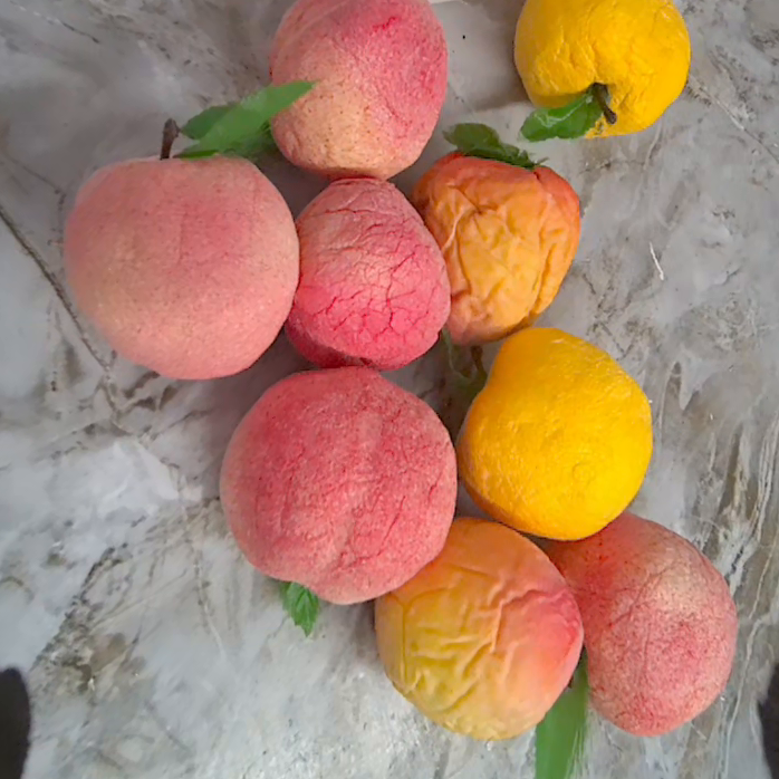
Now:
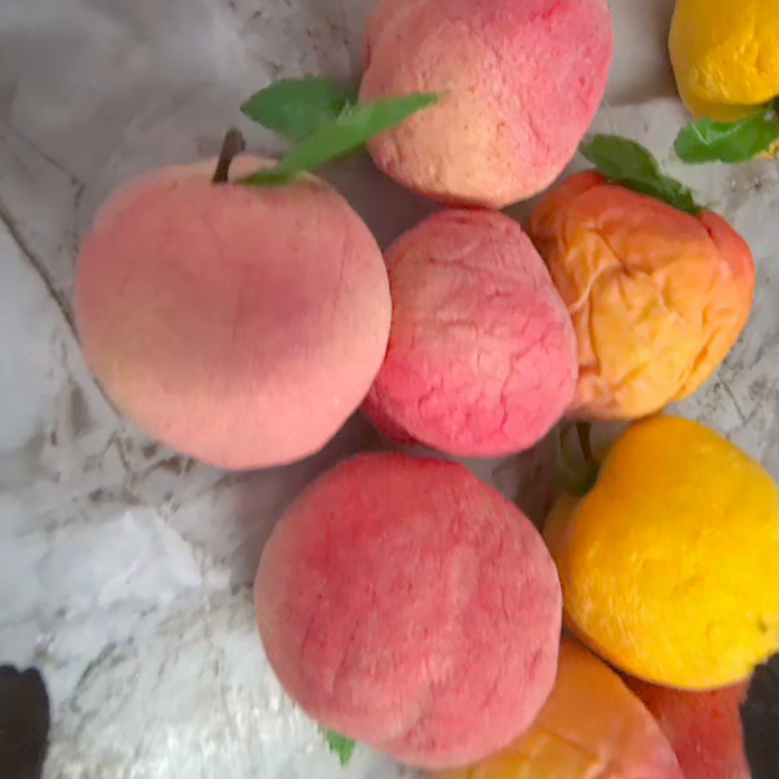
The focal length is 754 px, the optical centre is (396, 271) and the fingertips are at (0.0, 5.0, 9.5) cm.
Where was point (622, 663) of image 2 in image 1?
[518, 519]
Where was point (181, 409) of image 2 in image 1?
[147, 315]
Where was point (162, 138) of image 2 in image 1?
[122, 154]
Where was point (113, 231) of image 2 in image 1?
[90, 200]
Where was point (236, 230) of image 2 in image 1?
[177, 183]
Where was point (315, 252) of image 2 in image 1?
[233, 193]
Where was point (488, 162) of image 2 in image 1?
[362, 138]
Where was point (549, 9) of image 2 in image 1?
[387, 22]
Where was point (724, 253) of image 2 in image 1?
[549, 189]
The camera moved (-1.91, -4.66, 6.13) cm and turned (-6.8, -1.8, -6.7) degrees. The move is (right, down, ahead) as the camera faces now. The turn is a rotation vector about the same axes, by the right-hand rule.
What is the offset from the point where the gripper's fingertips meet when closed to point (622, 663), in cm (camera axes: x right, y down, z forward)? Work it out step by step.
Match in image 1: (518, 519)
Lens distortion: small
Without the rotation = (518, 519) rotated by (6.8, 1.8, 6.7) degrees = (514, 438)
Shift in y = 438 − 663 = -225 px
Pixels from centre = 438 − 271 = 167 px
Depth = (focal length × move down − pixels from centre × move ahead) ÷ shift = (754 × (-4.66) − 167 × 6.13) ÷ (-225) = (-3513.64 − 1023.71) ÷ (-225) = -4537.35 ÷ (-225) = 20.2 cm
Right of the camera ≈ 6.0 cm
Down from the camera ≈ 9.7 cm
From the fingertips = (right, down, depth) − fingertips = (6.0, 9.7, 20.2) − (0.0, 5.0, 9.5) = (6.0, 4.7, 10.7) cm
Between the fingers? no
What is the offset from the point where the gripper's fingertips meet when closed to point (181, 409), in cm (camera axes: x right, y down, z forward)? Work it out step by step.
Match in image 1: (147, 315)
Lens distortion: small
Without the rotation = (147, 315) rotated by (6.8, 1.8, 6.7) degrees = (174, 198)
Shift in y = 198 − 409 = -211 px
Pixels from centre = 198 − 271 = -73 px
Depth = (focal length × move down − pixels from centre × move ahead) ÷ shift = (754 × (-4.66) − (-73) × 6.13) ÷ (-211) = (-3513.64 − (-447.49)) ÷ (-211) = -3066.15 ÷ (-211) = 14.5 cm
Right of the camera ≈ -4.1 cm
Down from the camera ≈ 2.5 cm
From the fingertips = (right, down, depth) − fingertips = (-4.1, 2.5, 14.5) − (0.0, 5.0, 9.5) = (-4.1, -2.5, 5.0) cm
Between the fingers? no
